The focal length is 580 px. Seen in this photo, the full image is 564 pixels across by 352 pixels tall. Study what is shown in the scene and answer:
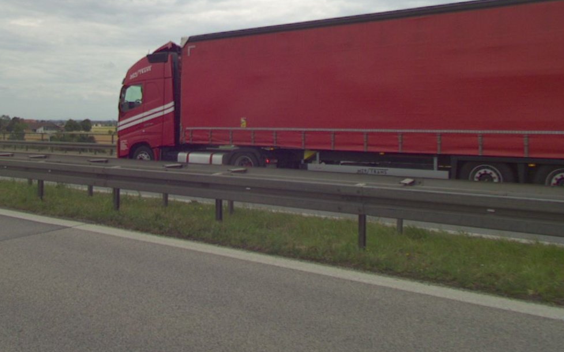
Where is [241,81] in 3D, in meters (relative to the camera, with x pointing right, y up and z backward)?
(-1.05, 2.40, -15.05)

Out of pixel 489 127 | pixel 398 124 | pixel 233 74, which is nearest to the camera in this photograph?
pixel 489 127

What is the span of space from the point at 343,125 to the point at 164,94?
558cm

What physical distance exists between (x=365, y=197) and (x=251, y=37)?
9.55m

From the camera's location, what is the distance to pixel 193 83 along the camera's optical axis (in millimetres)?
15999

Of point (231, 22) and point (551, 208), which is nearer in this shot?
point (551, 208)

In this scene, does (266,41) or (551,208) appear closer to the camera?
(551,208)

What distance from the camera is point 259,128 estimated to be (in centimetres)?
1485

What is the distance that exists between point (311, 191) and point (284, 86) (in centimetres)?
814

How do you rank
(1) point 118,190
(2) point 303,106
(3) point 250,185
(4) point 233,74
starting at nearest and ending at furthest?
(3) point 250,185, (1) point 118,190, (2) point 303,106, (4) point 233,74

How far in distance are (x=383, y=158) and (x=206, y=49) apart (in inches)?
224

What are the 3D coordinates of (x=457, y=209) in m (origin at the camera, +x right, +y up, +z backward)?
(1.60, -0.29, -5.82)

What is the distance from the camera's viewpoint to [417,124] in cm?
1290

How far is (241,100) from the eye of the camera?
1667 cm

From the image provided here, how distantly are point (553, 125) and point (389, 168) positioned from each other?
5.04 meters

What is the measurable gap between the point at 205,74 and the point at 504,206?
11.3m

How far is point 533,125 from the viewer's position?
11.8 meters

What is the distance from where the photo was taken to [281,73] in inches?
568

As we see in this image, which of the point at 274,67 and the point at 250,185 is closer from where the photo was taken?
the point at 250,185

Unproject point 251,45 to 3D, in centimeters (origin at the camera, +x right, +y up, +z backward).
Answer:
(-79, 330, -1484)

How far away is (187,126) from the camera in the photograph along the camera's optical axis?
16.1 meters

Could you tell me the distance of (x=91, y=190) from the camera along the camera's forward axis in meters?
11.3

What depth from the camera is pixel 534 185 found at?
6.70 meters
